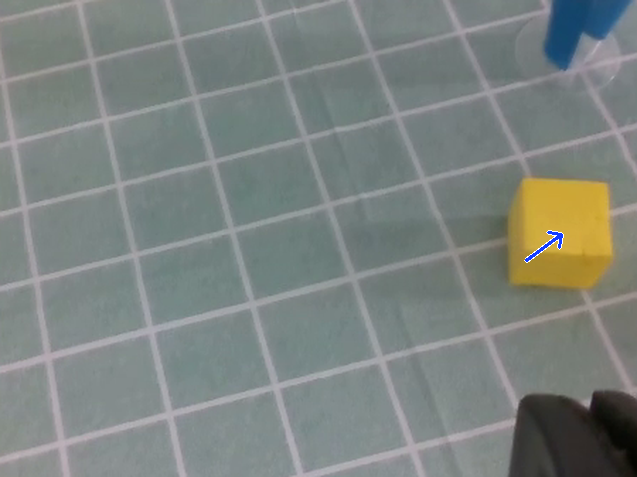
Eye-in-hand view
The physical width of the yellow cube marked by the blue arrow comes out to 4.5 centimetres.
